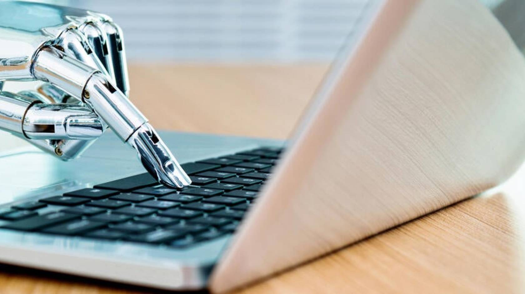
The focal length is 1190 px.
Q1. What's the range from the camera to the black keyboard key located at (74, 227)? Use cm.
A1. 53.8 cm.

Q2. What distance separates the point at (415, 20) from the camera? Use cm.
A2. 52.7 cm.

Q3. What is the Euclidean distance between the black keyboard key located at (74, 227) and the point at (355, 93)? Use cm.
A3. 14.0 cm.

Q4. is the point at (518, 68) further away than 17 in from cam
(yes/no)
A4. Yes.

